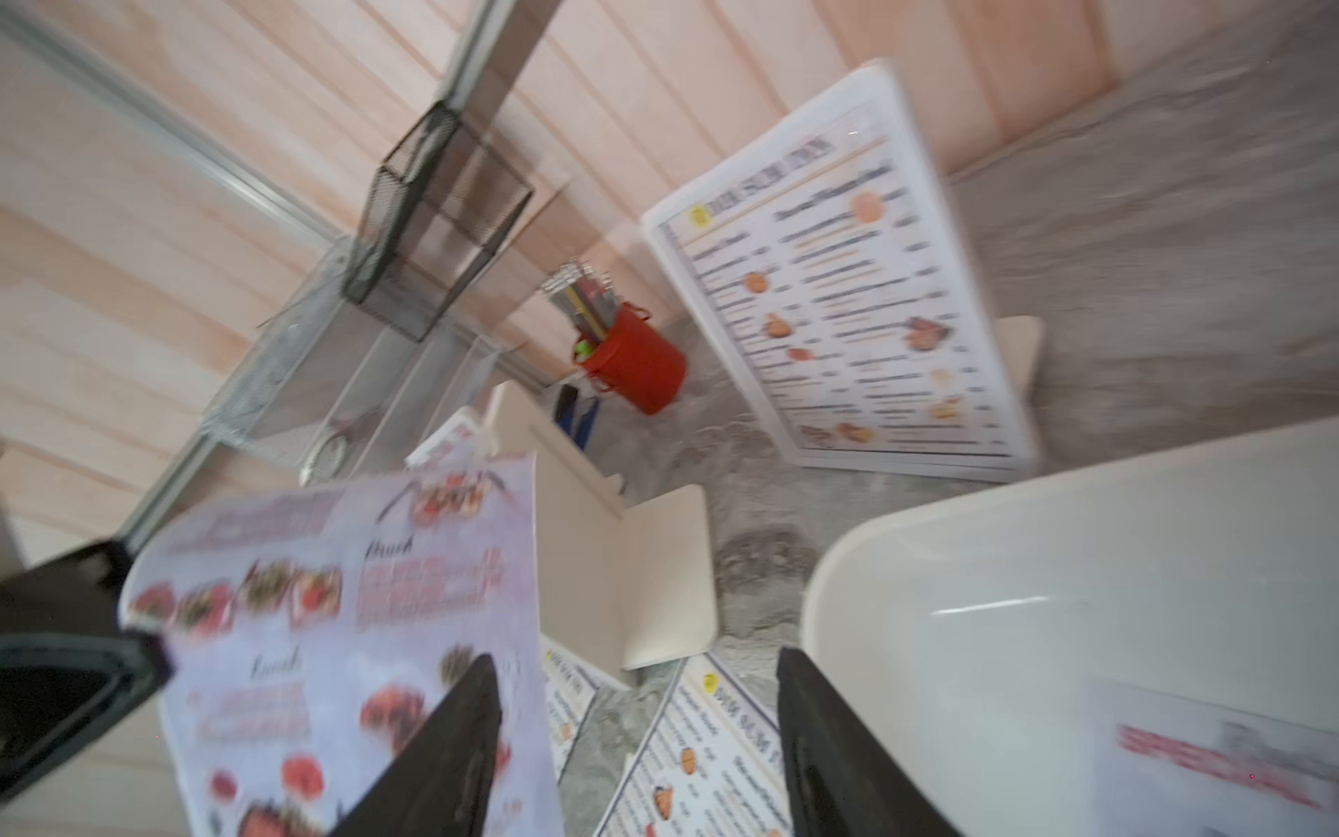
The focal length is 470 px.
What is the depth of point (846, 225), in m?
0.23
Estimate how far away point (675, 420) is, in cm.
57.2
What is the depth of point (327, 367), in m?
0.83
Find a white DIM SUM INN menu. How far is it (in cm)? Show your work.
Pixel: (806, 245)
Edges: (761, 138), (917, 473)
Apparent span = √((917 − 761)² + (473 − 138)²) = 370 px
Actual span ≈ 21.7 cm
Depth = focal length × actual span / apparent span = 470 × 21.7 / 370 = 27.6 cm
